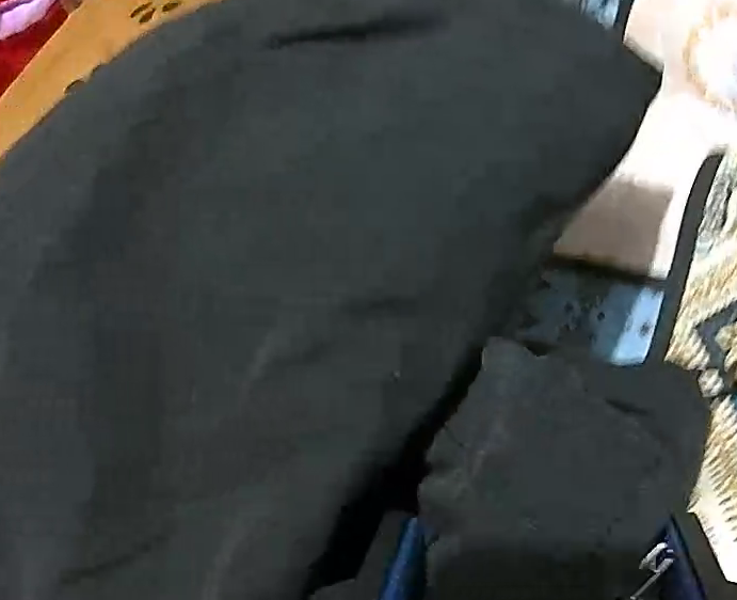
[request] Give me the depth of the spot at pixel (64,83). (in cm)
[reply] 51.8 centimetres
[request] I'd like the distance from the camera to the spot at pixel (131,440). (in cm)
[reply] 13.4 centimetres
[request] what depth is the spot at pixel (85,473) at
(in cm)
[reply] 13.0 centimetres
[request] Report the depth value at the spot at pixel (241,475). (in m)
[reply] 0.131 metres
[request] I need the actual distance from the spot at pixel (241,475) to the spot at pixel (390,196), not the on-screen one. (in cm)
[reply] 6.9 centimetres
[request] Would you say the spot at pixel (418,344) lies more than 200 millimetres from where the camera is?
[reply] nope
